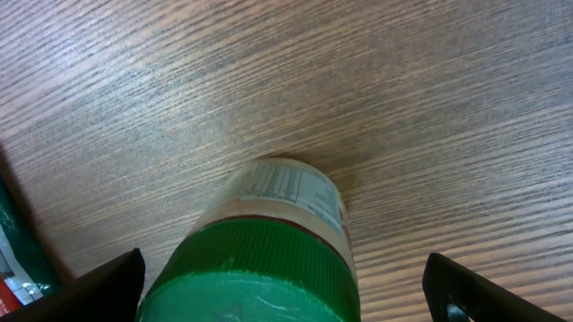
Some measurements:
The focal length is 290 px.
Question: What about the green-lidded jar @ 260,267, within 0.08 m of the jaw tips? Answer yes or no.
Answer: yes

